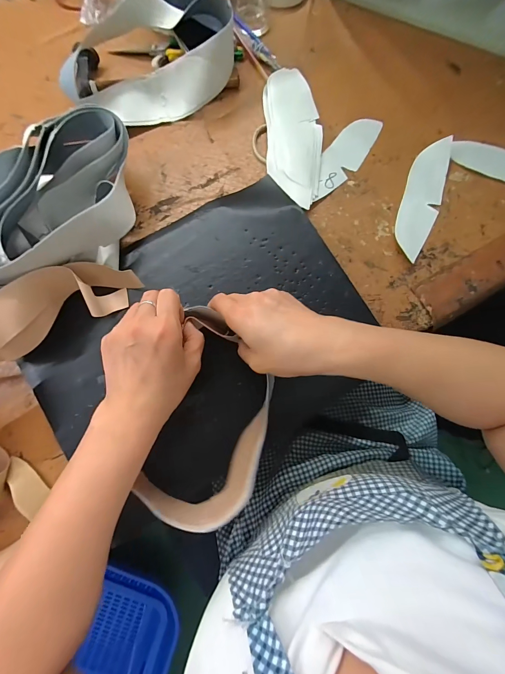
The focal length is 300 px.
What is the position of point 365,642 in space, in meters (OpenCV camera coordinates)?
(0.062, 0.168, 0.162)

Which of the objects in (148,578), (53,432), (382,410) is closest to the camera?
(53,432)

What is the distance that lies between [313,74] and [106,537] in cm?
66.1

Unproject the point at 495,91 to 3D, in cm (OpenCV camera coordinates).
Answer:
(39.0, -39.5, 47.5)

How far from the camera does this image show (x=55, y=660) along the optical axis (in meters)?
0.213

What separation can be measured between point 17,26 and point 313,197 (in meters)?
0.573

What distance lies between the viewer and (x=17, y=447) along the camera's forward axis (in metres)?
0.365

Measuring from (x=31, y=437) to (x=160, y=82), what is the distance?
1.696ft

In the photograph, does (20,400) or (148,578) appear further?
(148,578)

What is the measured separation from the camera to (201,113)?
0.455 meters

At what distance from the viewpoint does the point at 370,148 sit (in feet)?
1.492

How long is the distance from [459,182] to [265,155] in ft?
0.970

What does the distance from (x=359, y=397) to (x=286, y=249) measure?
25.3 cm

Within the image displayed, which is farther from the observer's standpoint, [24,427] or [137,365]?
[24,427]

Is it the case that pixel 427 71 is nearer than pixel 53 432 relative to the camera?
No

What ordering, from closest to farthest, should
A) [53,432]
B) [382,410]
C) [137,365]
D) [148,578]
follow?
[137,365] → [53,432] → [382,410] → [148,578]

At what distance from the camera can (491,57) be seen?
0.460 meters

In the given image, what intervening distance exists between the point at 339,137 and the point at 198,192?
23.6 centimetres

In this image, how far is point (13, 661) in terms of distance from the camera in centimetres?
19.6

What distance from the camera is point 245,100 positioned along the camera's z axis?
1.523ft

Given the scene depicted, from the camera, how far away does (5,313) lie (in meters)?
0.317

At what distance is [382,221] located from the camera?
43.6cm

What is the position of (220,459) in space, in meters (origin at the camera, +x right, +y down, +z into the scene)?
(-0.038, 0.144, 0.349)
